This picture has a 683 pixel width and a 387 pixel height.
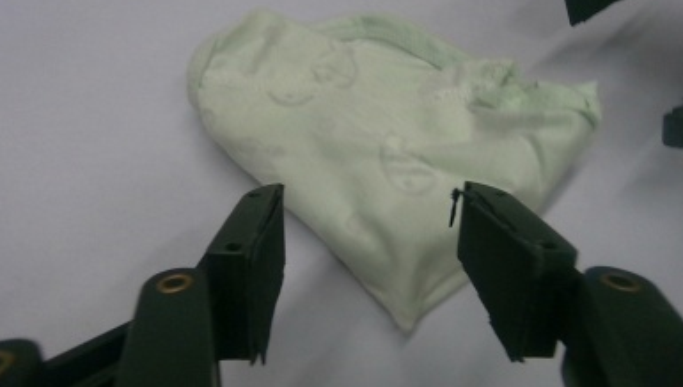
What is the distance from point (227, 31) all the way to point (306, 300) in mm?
117

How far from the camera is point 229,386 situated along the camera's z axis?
0.113 metres

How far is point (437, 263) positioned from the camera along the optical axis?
11.7 cm

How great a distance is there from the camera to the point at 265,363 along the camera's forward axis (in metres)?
0.113

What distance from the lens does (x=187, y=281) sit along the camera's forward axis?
0.067 metres

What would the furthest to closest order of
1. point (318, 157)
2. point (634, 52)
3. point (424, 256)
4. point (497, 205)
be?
point (634, 52) → point (318, 157) → point (424, 256) → point (497, 205)

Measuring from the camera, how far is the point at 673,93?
193 millimetres

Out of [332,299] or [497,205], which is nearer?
[497,205]

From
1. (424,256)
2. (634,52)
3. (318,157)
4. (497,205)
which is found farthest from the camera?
(634,52)

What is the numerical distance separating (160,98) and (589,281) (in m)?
0.173

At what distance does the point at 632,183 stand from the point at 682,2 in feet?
0.535

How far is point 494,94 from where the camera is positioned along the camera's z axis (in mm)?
144

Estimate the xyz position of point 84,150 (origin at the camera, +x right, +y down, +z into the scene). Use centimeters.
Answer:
(-10.5, -1.8, 15.4)

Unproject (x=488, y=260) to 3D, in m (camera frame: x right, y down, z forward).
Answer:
(0.031, 0.014, 0.082)

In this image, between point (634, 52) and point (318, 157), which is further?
point (634, 52)

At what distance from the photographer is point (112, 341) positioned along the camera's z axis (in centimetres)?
6.2

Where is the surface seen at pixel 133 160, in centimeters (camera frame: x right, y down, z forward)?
(-8.4, -1.3, 15.3)

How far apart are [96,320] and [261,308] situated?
7.7cm

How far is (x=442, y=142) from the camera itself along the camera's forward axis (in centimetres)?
14.3

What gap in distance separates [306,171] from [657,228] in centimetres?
13.7

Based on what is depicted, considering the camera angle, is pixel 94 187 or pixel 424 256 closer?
pixel 424 256

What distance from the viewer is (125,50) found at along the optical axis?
187mm

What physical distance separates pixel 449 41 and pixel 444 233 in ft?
0.446
